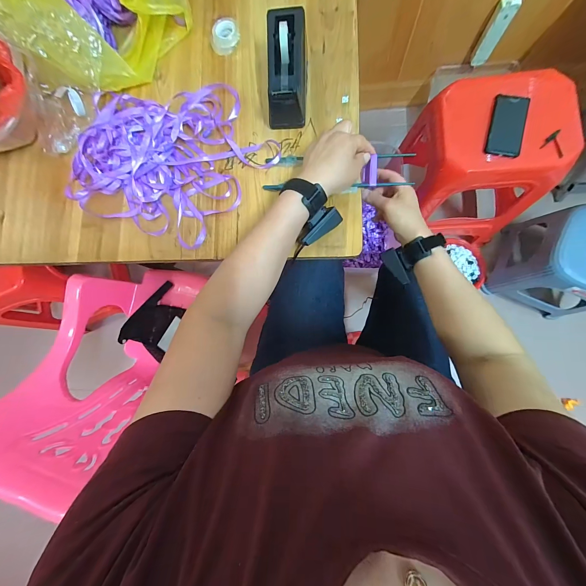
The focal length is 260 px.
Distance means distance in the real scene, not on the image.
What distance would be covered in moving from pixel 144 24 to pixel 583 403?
71.94 inches

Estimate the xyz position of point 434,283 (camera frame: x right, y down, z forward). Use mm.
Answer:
(220, -14, 404)

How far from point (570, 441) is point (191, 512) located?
0.926 ft

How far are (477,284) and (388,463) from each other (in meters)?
1.124

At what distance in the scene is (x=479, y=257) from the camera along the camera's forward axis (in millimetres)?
1053

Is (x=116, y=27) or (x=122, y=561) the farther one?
(x=116, y=27)

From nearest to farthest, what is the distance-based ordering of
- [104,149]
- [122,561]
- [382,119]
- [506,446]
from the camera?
[122,561] → [506,446] → [104,149] → [382,119]

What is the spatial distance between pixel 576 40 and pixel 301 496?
182.0 cm

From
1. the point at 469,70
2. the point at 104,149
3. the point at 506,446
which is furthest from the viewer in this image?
the point at 469,70

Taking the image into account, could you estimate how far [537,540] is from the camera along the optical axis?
0.470ft

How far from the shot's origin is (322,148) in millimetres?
368

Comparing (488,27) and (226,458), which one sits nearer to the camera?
(226,458)

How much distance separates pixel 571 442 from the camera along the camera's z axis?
19.8 cm

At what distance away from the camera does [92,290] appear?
0.755m

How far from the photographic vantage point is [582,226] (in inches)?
30.10

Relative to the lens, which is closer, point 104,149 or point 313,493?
point 313,493

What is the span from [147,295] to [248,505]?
88.2 centimetres

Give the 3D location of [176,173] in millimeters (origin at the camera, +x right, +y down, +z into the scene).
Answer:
(-201, -206, 448)

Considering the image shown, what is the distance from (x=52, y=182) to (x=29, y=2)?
254mm

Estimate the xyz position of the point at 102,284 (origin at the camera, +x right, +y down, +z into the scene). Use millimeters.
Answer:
(-573, -25, 782)

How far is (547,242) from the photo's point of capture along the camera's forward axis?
2.756 feet

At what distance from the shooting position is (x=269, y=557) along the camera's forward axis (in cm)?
14.2

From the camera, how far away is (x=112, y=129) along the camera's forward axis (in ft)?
1.480
